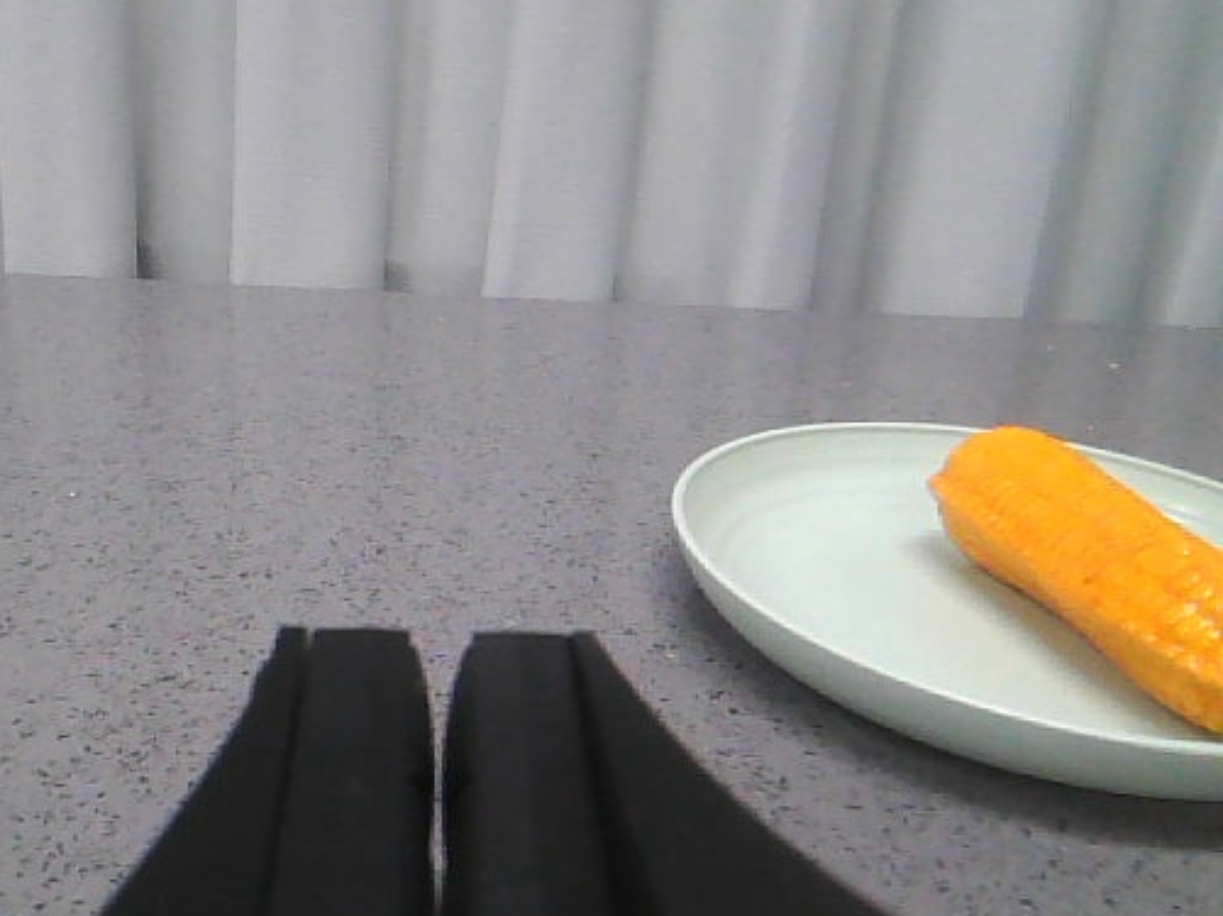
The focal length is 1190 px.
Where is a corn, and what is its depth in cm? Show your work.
Location: (1031, 506)
Edges: (1066, 619), (1151, 506)
Size in pixels = sqrt((1151 - 1066)**2 + (619 - 506)**2) = 141 px
Real size ~ 3.8 cm
Depth = focal length * real size / size in pixels = 1190 * 3.8 / 141 = 32.1 cm
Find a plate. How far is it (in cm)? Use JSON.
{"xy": [814, 543], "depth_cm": 38.7}
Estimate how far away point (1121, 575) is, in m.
0.30
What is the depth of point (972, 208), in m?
0.69
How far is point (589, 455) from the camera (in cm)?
46.9
